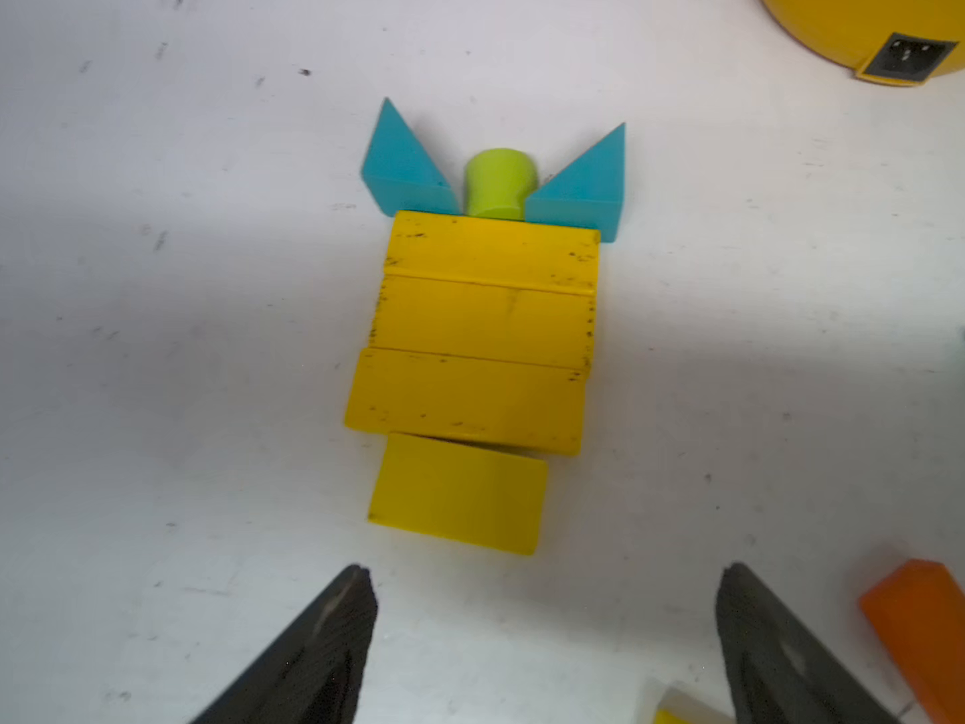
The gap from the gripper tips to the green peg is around 0.156 m.
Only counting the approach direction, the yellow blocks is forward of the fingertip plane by 0.101 m.
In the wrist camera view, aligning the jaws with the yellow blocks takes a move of 0.025 m to the left and 0.010 m up.
